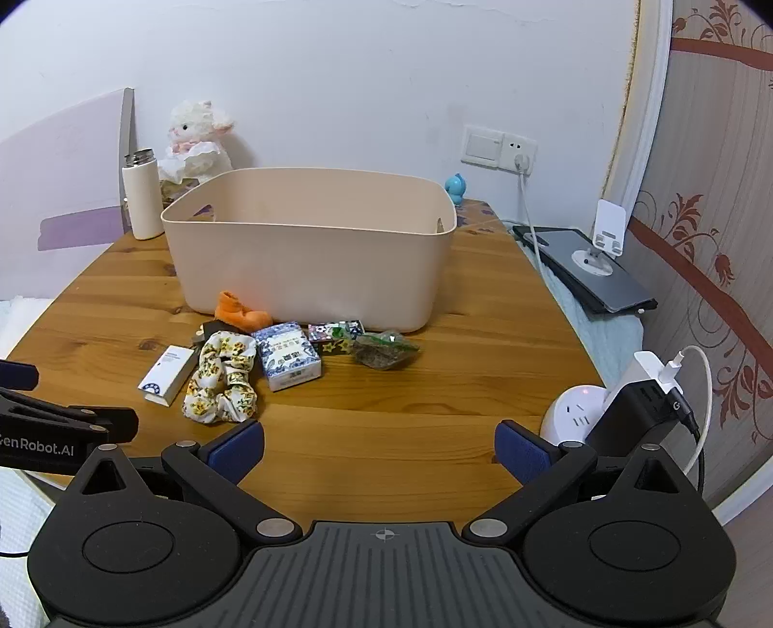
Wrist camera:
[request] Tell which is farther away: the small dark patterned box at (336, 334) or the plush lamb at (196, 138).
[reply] plush lamb
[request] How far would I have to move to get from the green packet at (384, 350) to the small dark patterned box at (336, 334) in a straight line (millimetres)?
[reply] 52
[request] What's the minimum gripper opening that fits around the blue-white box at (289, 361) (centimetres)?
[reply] 4.7
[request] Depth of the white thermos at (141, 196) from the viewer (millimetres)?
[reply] 461
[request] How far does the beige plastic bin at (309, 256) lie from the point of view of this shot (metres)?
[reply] 0.298
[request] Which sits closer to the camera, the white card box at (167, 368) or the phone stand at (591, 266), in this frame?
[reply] white card box
